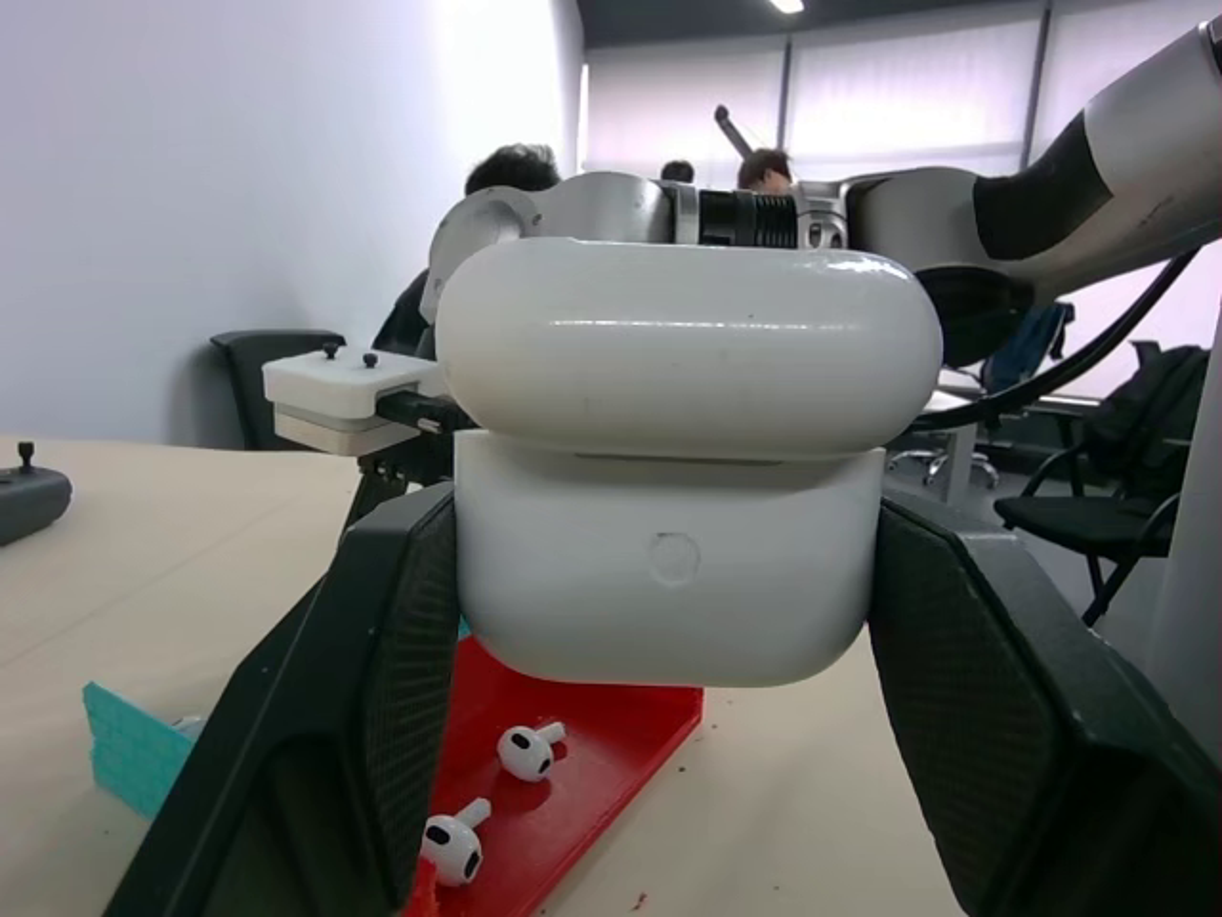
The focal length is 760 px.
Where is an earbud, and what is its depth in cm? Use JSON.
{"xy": [524, 749], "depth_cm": 27.7}
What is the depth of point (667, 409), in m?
0.077
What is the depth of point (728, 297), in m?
0.077
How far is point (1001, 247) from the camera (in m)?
0.301
